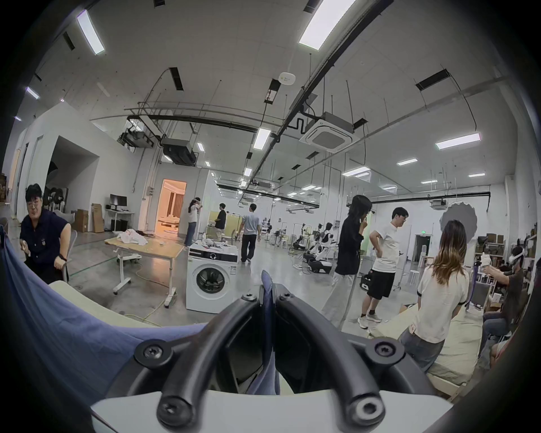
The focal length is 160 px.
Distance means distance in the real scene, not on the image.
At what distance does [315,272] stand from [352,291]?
3283 millimetres

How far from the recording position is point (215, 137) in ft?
24.069

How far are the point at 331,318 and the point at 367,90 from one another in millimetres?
5369

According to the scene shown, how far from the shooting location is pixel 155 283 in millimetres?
2016

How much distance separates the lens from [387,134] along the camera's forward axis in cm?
459.8

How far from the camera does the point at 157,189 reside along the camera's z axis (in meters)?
5.669

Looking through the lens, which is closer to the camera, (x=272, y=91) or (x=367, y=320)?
(x=367, y=320)

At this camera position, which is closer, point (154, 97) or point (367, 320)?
point (367, 320)

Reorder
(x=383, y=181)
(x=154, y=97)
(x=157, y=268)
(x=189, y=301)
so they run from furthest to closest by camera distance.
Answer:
1. (x=383, y=181)
2. (x=154, y=97)
3. (x=157, y=268)
4. (x=189, y=301)

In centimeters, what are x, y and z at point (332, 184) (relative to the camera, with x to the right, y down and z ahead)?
(290.4, -150.3, 705.1)

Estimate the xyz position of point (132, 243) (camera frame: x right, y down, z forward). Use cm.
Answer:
(-169.5, 33.0, 145.9)

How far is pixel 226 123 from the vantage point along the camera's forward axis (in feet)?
12.830

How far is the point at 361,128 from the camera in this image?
4.822m

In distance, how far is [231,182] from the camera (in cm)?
836.9

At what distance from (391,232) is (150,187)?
25.022 ft

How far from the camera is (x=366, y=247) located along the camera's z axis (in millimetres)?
4360

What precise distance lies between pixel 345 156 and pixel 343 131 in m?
5.115

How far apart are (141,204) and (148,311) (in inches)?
208.09

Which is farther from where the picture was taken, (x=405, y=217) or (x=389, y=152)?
(x=389, y=152)

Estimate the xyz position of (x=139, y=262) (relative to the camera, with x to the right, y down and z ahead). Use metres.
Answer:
(-2.724, 0.955, 2.519)

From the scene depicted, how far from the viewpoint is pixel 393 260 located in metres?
1.685

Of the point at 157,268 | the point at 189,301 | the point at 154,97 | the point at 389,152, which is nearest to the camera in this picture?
the point at 189,301

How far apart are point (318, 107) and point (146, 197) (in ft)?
23.646
